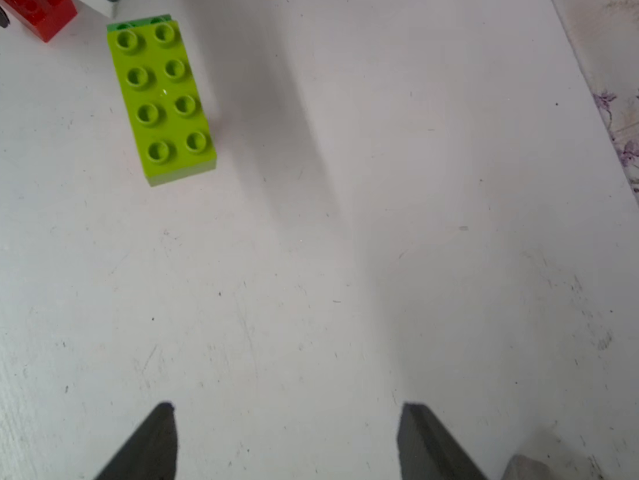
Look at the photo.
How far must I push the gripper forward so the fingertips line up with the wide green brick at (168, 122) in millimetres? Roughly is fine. 106
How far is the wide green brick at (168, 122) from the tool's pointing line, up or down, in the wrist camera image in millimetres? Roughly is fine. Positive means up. 42
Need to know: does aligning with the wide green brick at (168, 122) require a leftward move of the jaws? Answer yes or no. yes
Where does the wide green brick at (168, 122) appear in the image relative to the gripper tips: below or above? above
